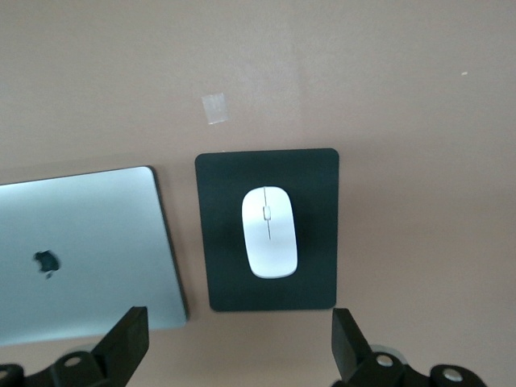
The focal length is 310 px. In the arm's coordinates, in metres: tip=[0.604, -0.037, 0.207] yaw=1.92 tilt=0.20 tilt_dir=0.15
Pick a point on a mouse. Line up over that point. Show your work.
Mouse: at (268, 217)
Spot straight below the gripper: (258, 201)
Error right in the image ≈ 0.011 m
Error up in the image ≈ -0.017 m
Image right, in the arm's axes = (cos(yaw), sin(yaw)) = (cos(1.92), sin(1.92)) = (-0.342, 0.940)
Image up, in the arm's axes = (-sin(yaw), cos(yaw)) = (-0.940, -0.342)
Move = error right · image right + error up · image up = 0.011 · (-0.342, 0.940) + (-0.017) · (-0.940, -0.342) = (0.012, 0.016) m
Target = tip + move = (0.604, -0.037) + (0.012, 0.016) = (0.616, -0.021) m
Length of the move = √(0.012² + 0.016²) = 0.02000 m
Lined up already (within 0.02 m)? 0.02000 ≥ 0.02, so no
